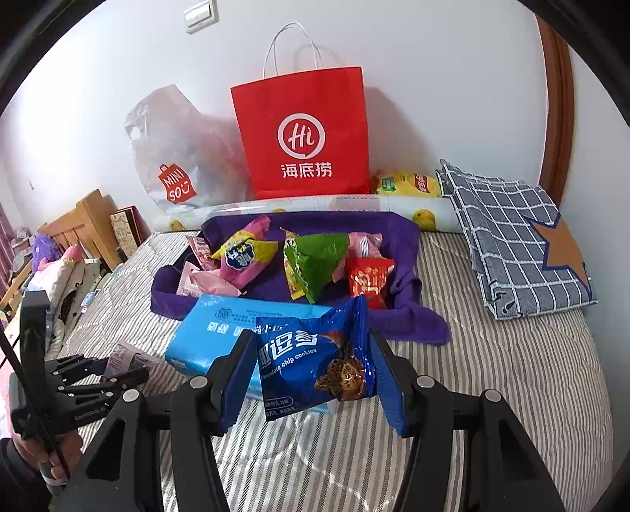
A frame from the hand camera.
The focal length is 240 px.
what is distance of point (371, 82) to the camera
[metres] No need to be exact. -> 0.36 m
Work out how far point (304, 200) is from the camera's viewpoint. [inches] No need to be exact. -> 16 in
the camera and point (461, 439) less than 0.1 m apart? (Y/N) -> N
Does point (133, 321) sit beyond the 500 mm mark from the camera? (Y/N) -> N
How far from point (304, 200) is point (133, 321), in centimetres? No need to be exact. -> 35 cm
